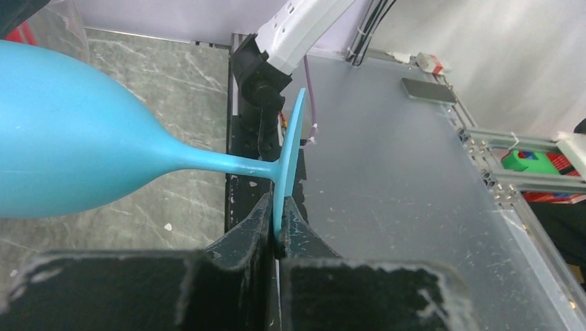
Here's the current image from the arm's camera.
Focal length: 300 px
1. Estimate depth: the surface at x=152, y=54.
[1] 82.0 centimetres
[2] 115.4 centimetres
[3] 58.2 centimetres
[3]
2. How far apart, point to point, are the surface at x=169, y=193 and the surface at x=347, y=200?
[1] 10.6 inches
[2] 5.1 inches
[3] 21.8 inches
[1]
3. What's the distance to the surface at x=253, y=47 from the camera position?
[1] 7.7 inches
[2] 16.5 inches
[2]
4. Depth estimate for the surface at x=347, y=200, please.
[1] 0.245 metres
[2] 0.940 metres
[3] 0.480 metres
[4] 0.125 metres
[3]
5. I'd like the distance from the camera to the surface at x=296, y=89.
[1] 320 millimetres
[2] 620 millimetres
[2]
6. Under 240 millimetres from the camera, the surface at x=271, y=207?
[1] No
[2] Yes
[2]
